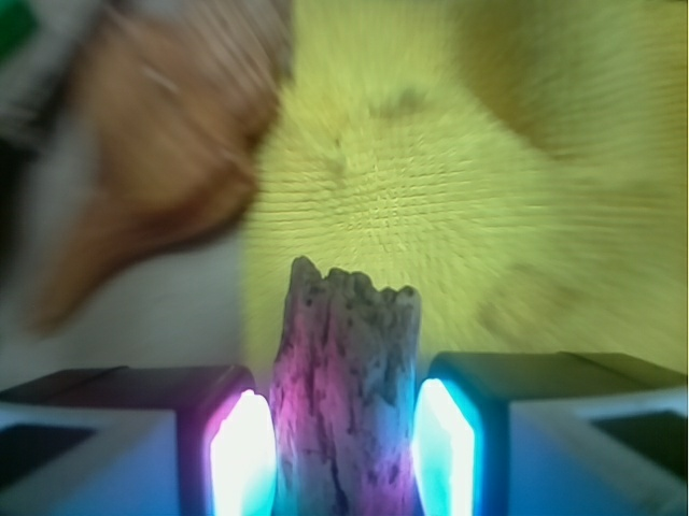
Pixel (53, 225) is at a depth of 7 centimeters.
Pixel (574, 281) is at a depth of 7 centimeters.
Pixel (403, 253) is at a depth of 7 centimeters.
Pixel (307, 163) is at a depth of 7 centimeters.
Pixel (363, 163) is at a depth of 7 centimeters.
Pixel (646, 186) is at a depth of 7 centimeters.
